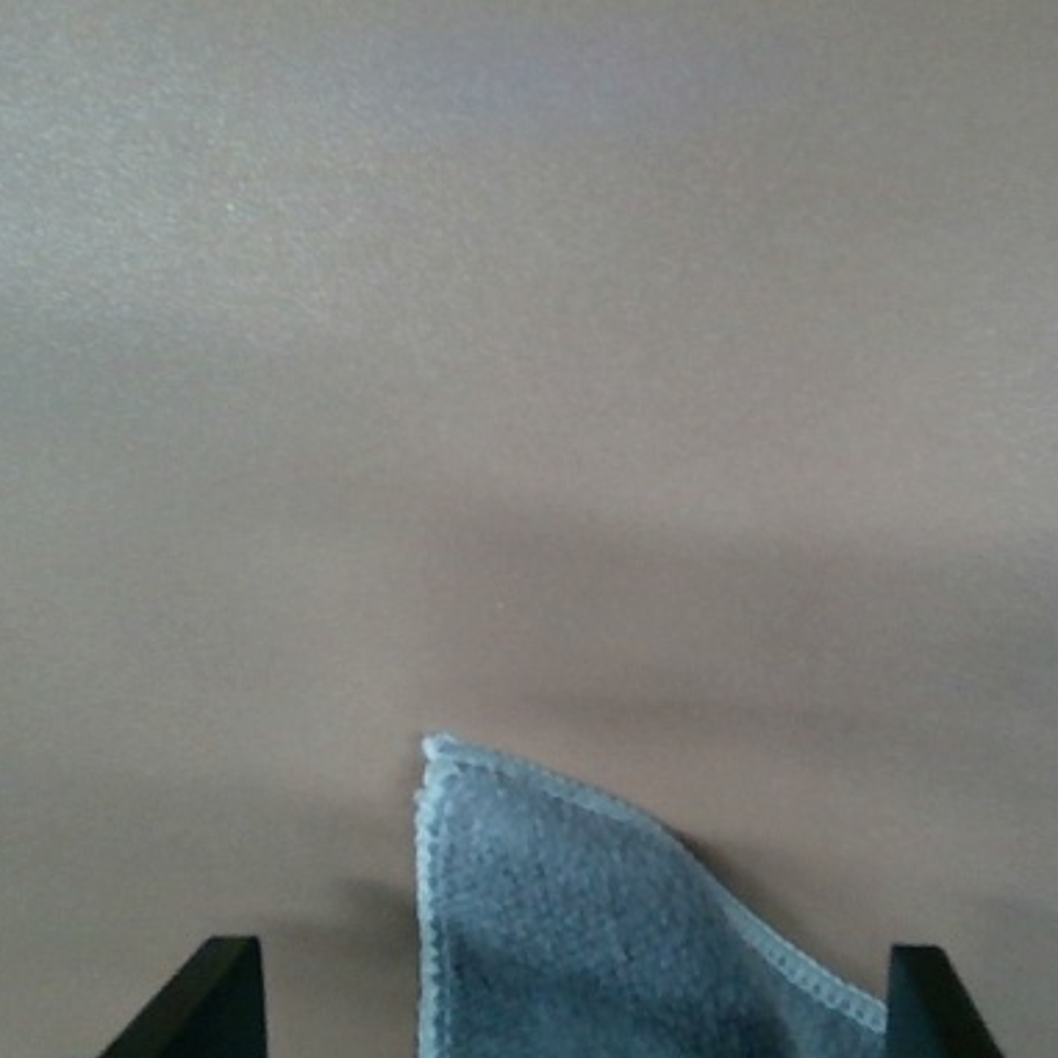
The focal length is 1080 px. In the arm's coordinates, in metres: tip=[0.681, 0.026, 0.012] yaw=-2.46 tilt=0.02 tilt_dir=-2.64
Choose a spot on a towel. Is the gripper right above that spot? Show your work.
Towel: at (598, 1023)
Spot straight below the gripper: (587, 955)
Error right in the image ≈ 0.001 m
Error up in the image ≈ -0.013 m
Image right, in the arm's axes = (cos(yaw), sin(yaw)) = (cos(-2.46), sin(-2.46)) = (-0.777, -0.630)
Image up, in the arm's axes = (-sin(yaw), cos(yaw)) = (0.630, -0.777)
Move = error right · image right + error up · image up = 0.001 · (-0.777, -0.630) + (-0.013) · (0.630, -0.777) = (-0.009, 0.009) m
Target = tip + move = (0.681, 0.026) + (-0.009, 0.009) = (0.672, 0.035) m
Distance to move = √((-0.009)² + 0.009²) = 0.013 m
Lined up (within 0.02 m)? 0.013 < 0.02, so yes
